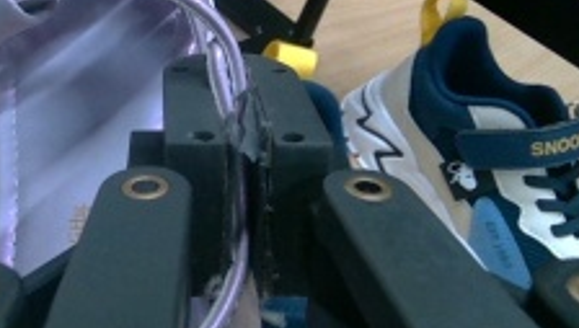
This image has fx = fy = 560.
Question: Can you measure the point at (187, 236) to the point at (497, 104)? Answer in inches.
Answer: About 11.2 inches

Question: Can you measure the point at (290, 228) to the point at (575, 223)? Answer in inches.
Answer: About 11.1 inches

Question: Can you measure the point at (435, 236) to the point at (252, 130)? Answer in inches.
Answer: About 1.4 inches

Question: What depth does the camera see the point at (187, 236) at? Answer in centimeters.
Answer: About 6.8 centimeters

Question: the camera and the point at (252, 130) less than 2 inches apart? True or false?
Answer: False

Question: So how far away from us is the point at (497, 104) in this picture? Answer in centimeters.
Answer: About 32.1 centimeters

